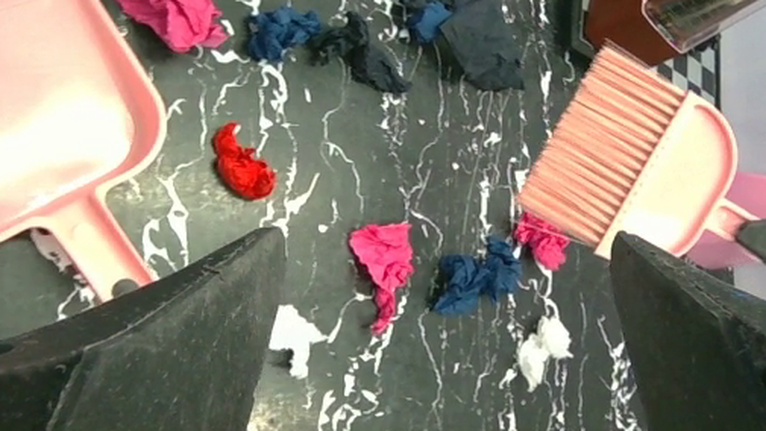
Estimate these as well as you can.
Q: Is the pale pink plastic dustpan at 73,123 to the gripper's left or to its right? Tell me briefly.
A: I'd say left.
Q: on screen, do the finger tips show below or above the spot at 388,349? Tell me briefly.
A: In the image, the finger tips are above the spot at 388,349.
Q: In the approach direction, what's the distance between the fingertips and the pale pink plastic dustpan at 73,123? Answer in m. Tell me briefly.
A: Close to 0.149 metres.
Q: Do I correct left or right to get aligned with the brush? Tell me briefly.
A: From what I can see, right.
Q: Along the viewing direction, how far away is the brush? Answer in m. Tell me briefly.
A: The brush sits about 0.383 metres away.
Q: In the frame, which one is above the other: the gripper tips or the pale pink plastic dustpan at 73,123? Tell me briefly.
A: In the frame, the pale pink plastic dustpan at 73,123 is above the gripper tips.
